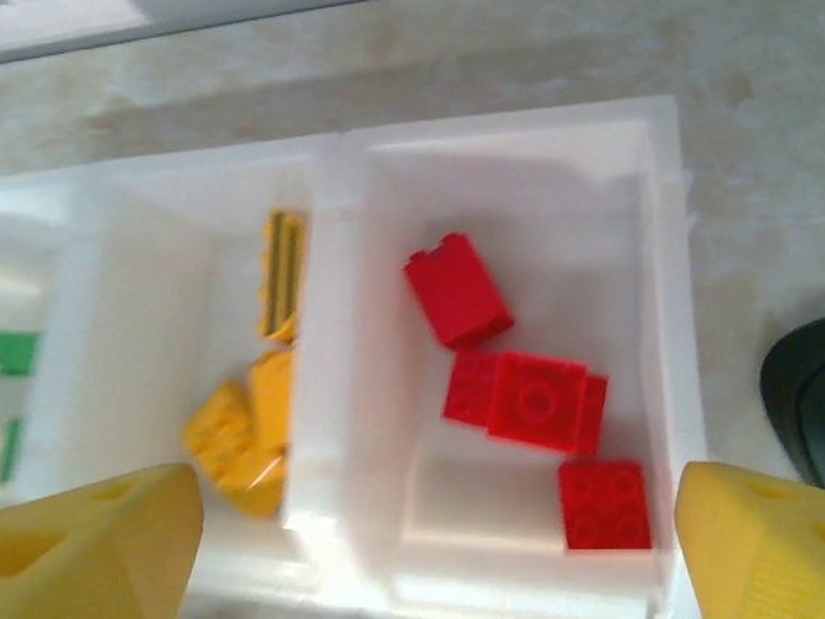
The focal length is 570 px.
(1) When adding a border on one side to centre the red studded plastic bricks seen at [538, 401], which side is left without a border, left or right?
Solution: left
(2) Would the red studded plastic bricks seen at [538, 401] appear on the right or left if this photo were shown mirrored?
Solution: left
